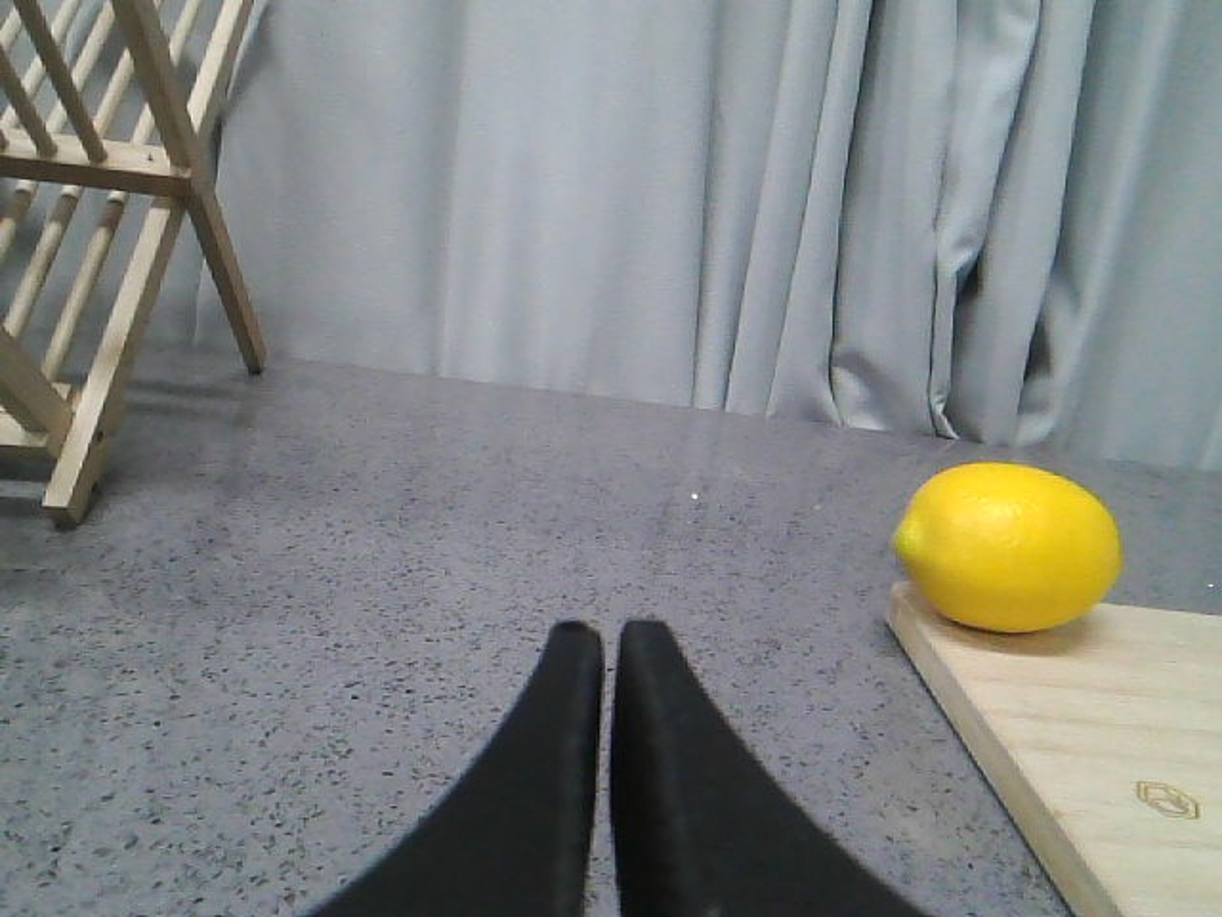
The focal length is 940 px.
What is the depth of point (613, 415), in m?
0.68
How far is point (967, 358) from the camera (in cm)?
73.0
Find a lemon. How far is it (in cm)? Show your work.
Position in the image: (1007, 545)
Opposite edges: (894, 547), (1119, 547)
Apparent span = 1119 - 894 = 225 px
Actual span ≈ 8.3 cm
Depth = focal length · actual span / apparent span = 940 · 8.3 / 225 = 34.7 cm
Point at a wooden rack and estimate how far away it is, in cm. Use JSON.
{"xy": [62, 148], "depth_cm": 46.2}
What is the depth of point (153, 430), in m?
0.53
